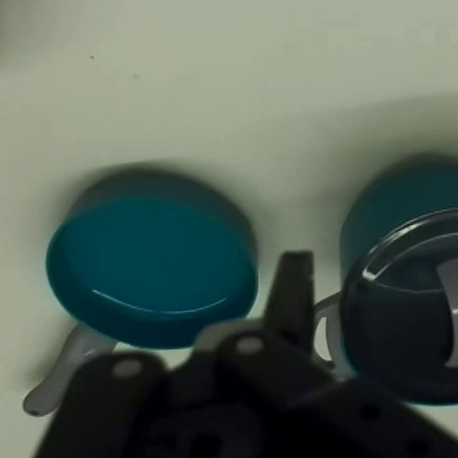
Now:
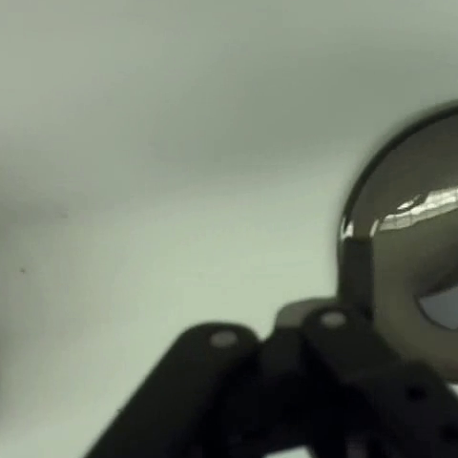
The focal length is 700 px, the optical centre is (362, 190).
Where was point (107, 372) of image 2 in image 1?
[81, 24]
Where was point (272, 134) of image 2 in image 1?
out of view
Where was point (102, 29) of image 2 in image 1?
out of view
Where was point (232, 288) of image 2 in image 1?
out of view
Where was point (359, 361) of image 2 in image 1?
on the gripper
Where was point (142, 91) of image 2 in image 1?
out of view
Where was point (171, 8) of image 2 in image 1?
out of view
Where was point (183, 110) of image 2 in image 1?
out of view
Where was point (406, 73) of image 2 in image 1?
out of view
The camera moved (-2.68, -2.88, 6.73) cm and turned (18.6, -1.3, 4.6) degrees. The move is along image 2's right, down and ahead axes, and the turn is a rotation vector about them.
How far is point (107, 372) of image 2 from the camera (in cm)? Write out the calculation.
Match in image 1: (81, 24)
Lens distortion: small
Corrected for the turn = (81, 24) rotated by (-18.6, 1.3, -4.6) degrees = (101, 276)
Parallax in y = 276 − 372 = -96 px
Pixels from centre = 276 − 190 = 86 px
Depth = (focal length × move down − pixels from centre × move ahead) / parallax = (700 × (-2.88) − 86 × 6.73) / (-96) = (-2016 − 578.78) / (-96) = -2594.78 / (-96) = 27.0 cm
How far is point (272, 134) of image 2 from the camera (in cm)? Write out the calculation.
Match in image 1: out of view, so can't triangulate
Estimated depth ≈ 24.8 cm
